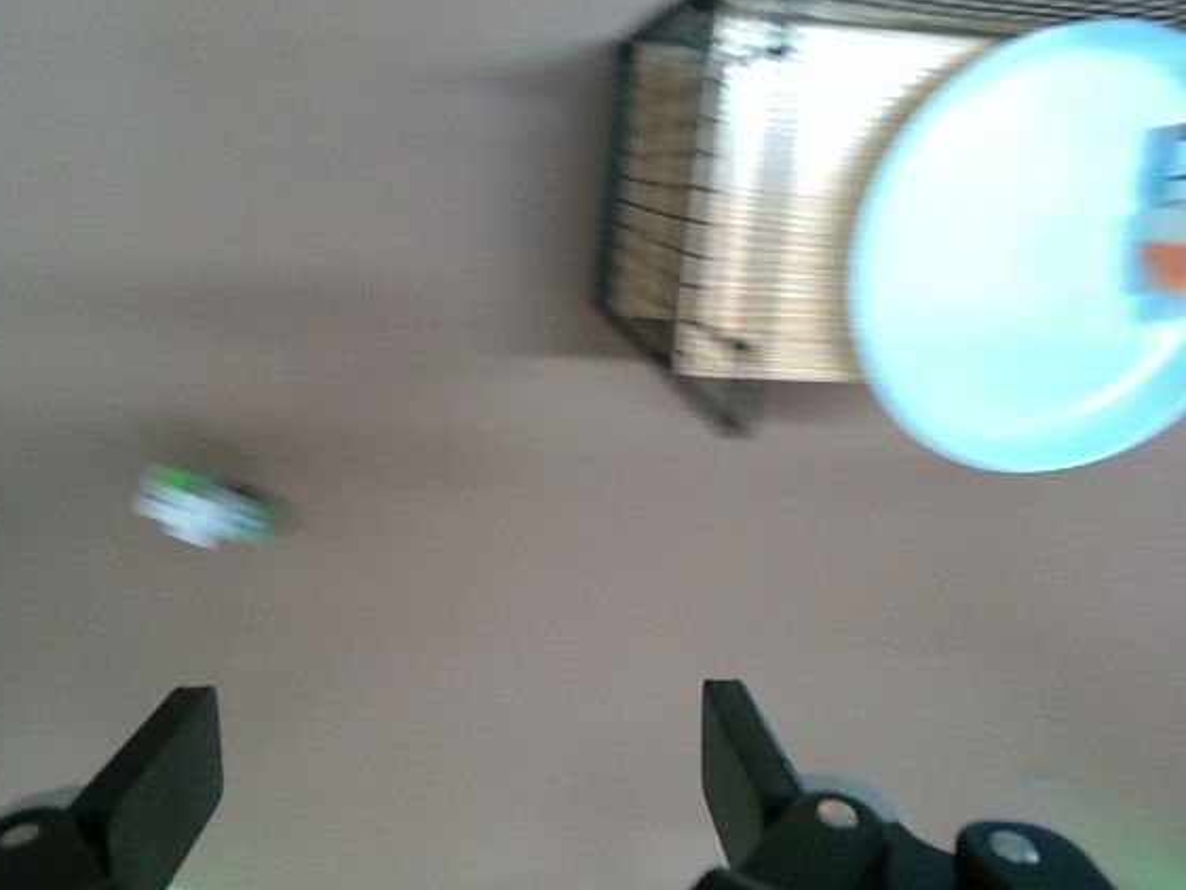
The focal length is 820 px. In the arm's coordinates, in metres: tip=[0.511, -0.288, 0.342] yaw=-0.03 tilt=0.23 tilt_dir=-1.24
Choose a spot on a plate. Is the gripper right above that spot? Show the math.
Plate: pixel (1018, 258)
Where the gripper would land: (451, 325)
Gap right in the image ≈ 0.243 m
Gap up in the image ≈ 0.054 m
Image right, in the arm's axes = (cos(yaw), sin(yaw)) = (cos(-0.03), sin(-0.03)) = (1.000, -0.030)
Image up, in the arm's axes = (-sin(yaw), cos(yaw)) = (0.030, 1.000)
Move = gap right · image right + gap up · image up = 0.243 · (1.000, -0.030) + 0.054 · (0.030, 1.000) = (0.245, 0.047) m
Target = tip + move = (0.511, -0.288) + (0.245, 0.047) = (0.756, -0.241) m
Distance to move = √(0.245² + 0.047²) = 0.249 m
Lined up (within 0.02 m)? 0.249 ≥ 0.02, so no
